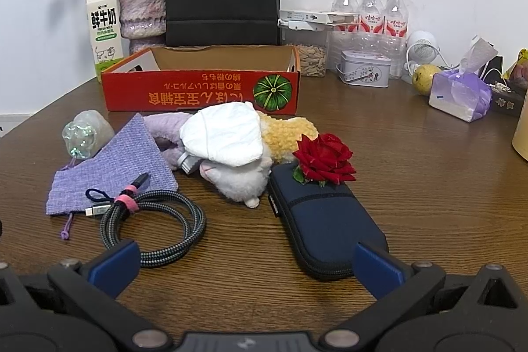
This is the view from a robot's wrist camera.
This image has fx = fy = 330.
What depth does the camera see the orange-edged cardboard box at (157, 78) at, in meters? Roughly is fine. 0.48 meters or so.
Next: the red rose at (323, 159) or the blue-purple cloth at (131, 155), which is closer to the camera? The red rose is closer to the camera.
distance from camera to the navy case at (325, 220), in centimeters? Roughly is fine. 25 centimeters.
